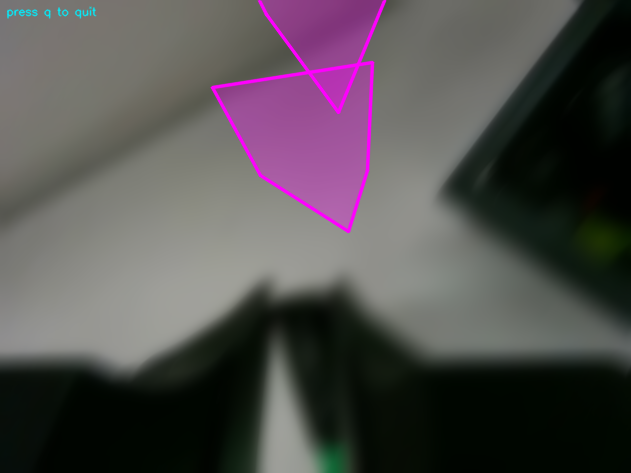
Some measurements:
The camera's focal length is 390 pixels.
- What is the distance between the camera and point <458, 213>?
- It's roughly 11.3 in from the lens.
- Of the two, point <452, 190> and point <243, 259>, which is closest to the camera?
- Looks like point <452, 190>.
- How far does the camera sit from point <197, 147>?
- Estimated at 16.1 in.
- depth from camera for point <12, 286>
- 23.0 in or so.
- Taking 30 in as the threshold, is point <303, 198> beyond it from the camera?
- no
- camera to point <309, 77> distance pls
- About 13.6 in from the camera.
